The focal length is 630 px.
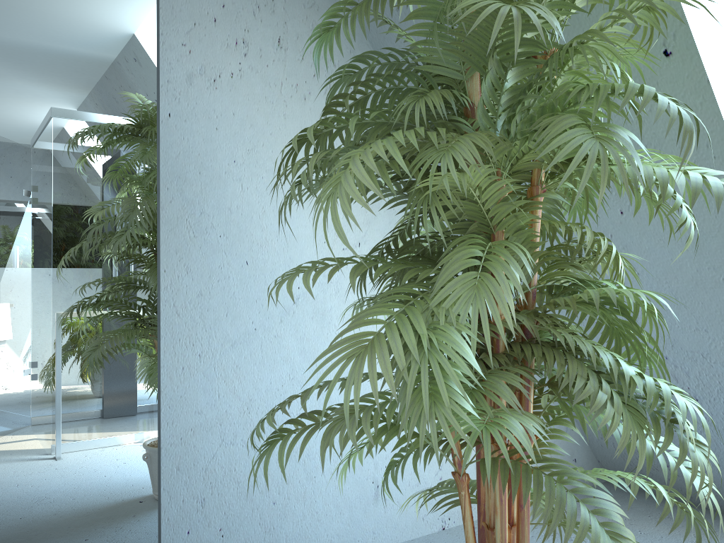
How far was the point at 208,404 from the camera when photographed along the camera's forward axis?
79.4 inches

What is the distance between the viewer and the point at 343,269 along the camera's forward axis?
91.3 inches

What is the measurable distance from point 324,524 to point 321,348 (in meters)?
0.63

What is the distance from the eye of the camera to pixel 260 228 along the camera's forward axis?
2135 millimetres

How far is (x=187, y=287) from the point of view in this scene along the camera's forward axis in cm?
199

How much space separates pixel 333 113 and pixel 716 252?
133 cm

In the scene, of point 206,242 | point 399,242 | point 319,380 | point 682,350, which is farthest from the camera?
point 682,350

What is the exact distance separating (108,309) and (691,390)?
2.10 meters

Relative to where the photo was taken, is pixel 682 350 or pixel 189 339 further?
pixel 682 350

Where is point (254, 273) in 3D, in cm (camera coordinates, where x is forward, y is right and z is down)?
(212, -36, 1)

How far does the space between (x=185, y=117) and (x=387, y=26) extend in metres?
0.83

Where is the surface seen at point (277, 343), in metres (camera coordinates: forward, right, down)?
(2.16, -0.29, 0.25)

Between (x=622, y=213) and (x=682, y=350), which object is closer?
(x=622, y=213)

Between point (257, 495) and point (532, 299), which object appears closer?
point (532, 299)

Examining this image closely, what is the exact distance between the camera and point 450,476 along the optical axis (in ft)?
8.47

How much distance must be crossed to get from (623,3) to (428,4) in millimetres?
347

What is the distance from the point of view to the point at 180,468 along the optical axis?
1962 mm

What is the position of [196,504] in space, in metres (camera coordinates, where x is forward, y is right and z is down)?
(1.99, -0.53, 0.74)

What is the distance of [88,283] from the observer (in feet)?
6.04

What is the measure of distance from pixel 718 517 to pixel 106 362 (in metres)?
2.53

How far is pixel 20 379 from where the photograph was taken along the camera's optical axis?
68.4 inches

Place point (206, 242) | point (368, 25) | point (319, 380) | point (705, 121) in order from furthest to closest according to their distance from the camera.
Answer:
point (206, 242)
point (705, 121)
point (368, 25)
point (319, 380)

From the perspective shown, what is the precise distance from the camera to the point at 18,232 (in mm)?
1743
